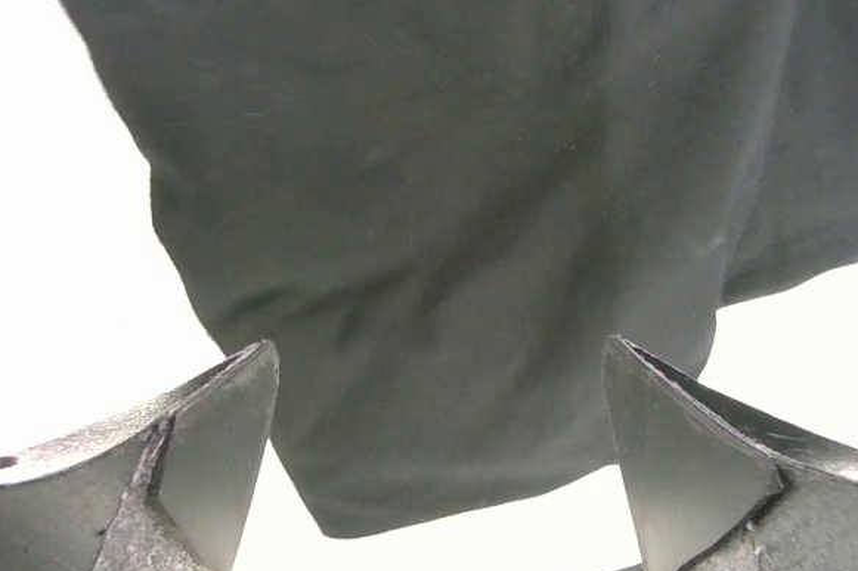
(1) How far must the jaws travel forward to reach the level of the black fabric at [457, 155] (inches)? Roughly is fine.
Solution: About 3 in.
